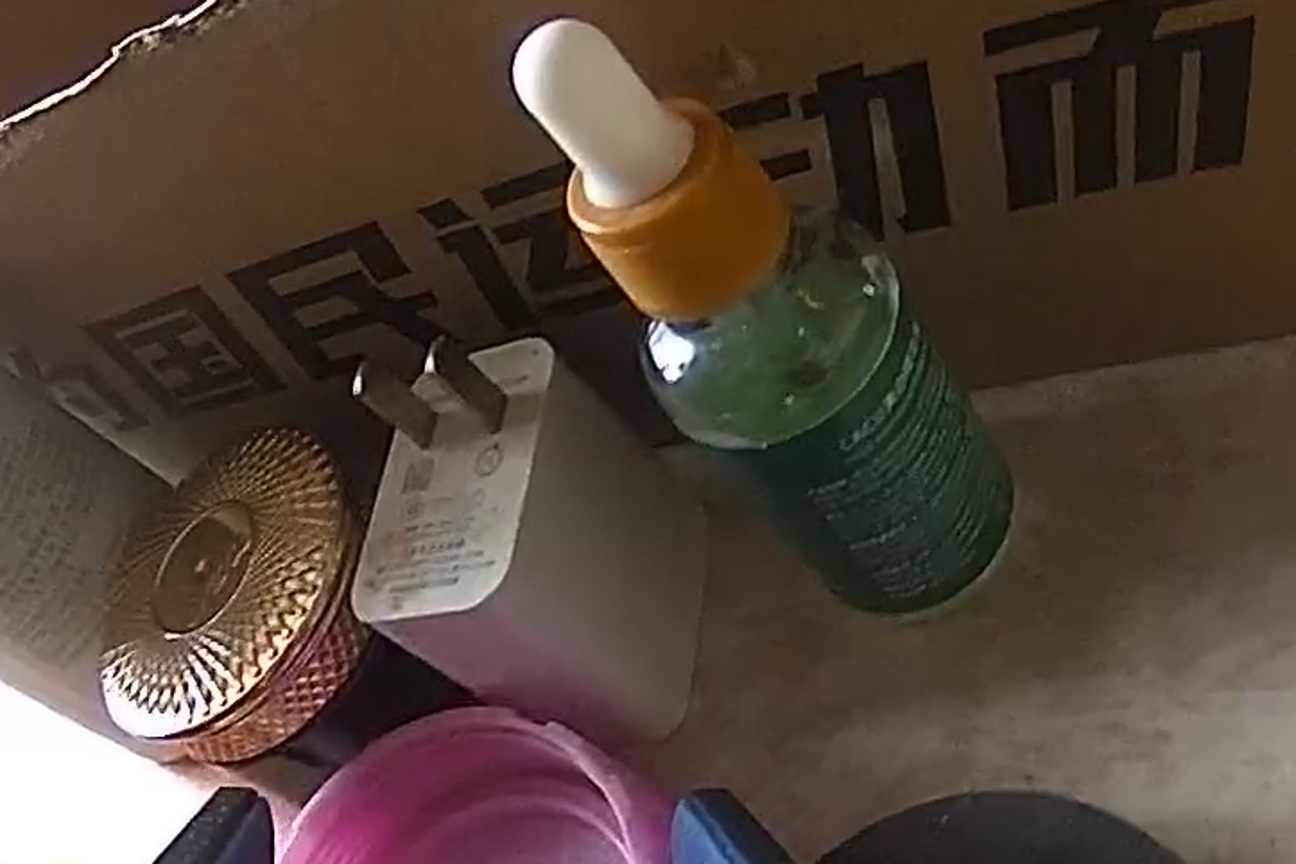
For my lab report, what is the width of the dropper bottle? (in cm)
approx. 3.0 cm
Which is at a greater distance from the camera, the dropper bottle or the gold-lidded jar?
the gold-lidded jar
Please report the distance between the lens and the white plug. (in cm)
approx. 17.9 cm
